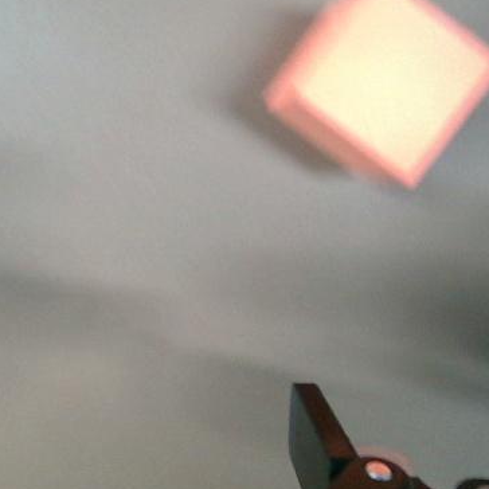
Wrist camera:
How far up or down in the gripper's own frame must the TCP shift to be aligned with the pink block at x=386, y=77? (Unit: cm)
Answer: Move the gripper 11 cm up.
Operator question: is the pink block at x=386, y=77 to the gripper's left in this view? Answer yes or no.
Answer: no
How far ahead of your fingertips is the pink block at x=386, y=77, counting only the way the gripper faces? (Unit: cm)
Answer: Still 5 cm.
